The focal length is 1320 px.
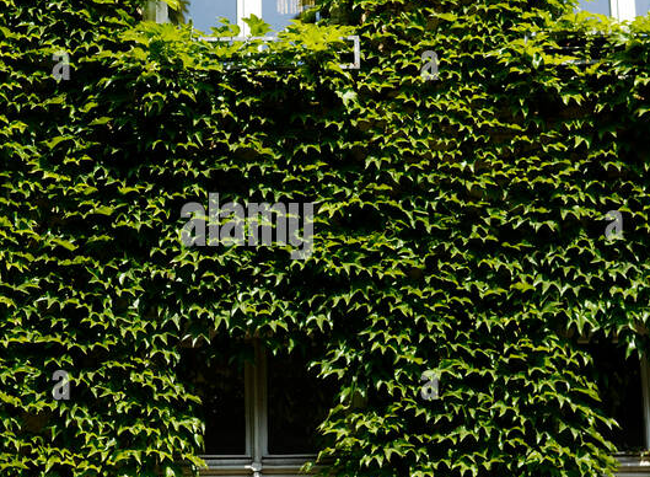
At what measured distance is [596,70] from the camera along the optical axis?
9.44m

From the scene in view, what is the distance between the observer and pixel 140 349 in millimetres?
8896

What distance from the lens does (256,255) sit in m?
9.08

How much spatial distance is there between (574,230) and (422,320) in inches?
49.1

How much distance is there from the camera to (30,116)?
9310 millimetres

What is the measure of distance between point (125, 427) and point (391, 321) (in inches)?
76.0

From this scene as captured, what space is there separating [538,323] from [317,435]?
1699 millimetres

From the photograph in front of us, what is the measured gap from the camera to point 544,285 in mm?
9076

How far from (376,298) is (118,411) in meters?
1.91

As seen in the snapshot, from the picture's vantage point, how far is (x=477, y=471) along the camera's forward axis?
28.6 feet

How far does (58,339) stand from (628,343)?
3874 millimetres

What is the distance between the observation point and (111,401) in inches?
345

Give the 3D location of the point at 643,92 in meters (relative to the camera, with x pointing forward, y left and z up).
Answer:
(9.45, -2.23, 1.02)

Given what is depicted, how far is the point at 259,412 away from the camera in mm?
9225

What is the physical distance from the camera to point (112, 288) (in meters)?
8.97

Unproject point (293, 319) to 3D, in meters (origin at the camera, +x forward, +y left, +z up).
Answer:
(8.95, 0.22, -0.55)

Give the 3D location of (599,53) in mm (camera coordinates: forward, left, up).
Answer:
(9560, -1944, 1313)

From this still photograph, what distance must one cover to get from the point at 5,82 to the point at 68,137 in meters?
0.63
